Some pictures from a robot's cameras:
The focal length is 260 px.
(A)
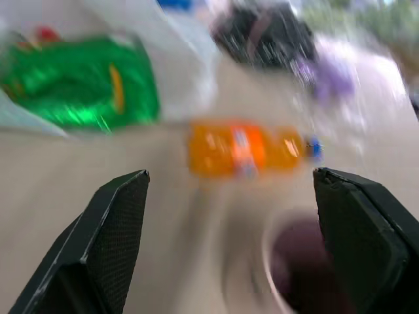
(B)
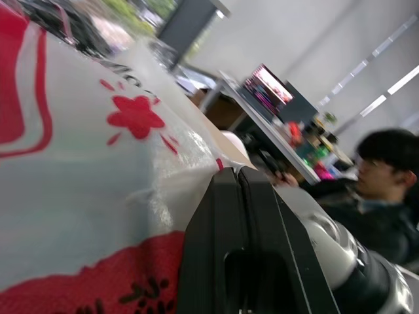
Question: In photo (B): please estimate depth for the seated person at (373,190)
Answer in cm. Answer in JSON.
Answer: {"estimate_cm": 90.1}

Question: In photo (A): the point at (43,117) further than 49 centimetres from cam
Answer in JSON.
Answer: {"estimate": false}

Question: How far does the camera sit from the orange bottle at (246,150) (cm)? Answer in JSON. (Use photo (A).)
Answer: {"estimate_cm": 26.9}

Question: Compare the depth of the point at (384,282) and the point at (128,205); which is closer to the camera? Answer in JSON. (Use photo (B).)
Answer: {"estimate": "point at (128,205)"}

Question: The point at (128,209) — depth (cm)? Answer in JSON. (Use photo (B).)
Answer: {"estimate_cm": 7.9}

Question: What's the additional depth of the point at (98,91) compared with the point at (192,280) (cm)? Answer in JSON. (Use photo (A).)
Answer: {"estimate_cm": 5.4}

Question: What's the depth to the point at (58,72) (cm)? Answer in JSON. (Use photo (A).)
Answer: {"estimate_cm": 26.3}

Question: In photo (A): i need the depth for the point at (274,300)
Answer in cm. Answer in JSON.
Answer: {"estimate_cm": 14.4}

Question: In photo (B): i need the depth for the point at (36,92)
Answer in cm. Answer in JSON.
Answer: {"estimate_cm": 8.8}

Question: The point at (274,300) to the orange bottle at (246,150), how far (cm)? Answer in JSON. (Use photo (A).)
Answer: {"estimate_cm": 15.3}

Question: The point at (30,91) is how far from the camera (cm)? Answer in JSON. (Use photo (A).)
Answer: {"estimate_cm": 25.9}

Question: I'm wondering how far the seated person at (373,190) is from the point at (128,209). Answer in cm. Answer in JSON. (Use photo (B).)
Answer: {"estimate_cm": 102.6}

